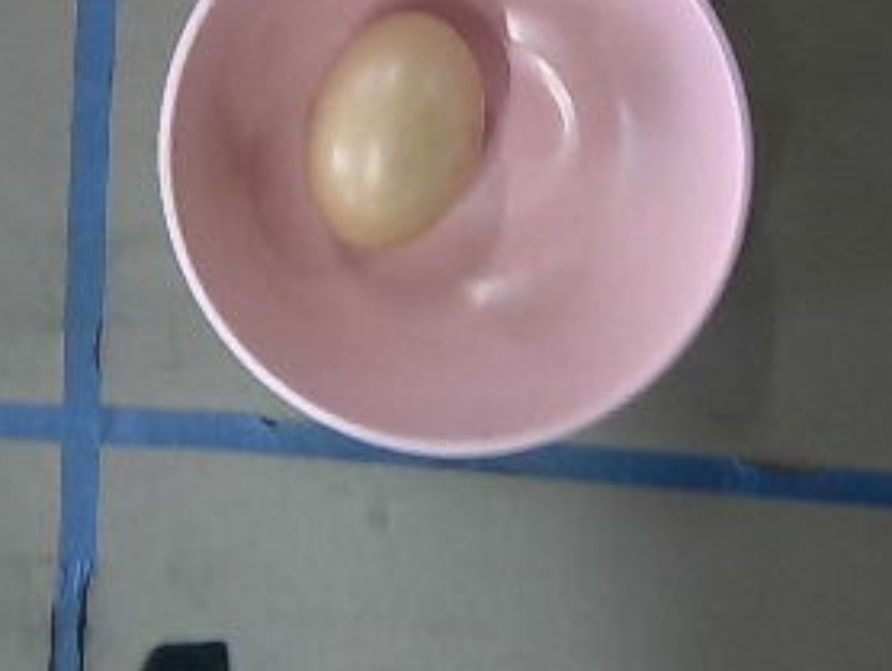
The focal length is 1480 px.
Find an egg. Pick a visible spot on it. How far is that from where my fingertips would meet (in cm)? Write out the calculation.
Where the fingertips would meet: at (672, 670), depth ≈ 16.0 cm
Egg: at (396, 123), depth ≈ 35.8 cm
Ahead = object depth − fingertip depth = 35.8 − 16.0 = 19.8 cm
Right of the fingertips ≈ -5.2 cm
Down from the fingertips ≈ -6.0 cm
Total distance = √(ahead² + right² + down²) = √(19.8² + (-5.2)² + (-6.0)²) = 21.3 cm
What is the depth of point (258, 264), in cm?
35.9
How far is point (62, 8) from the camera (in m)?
0.392
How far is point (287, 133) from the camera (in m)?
0.376
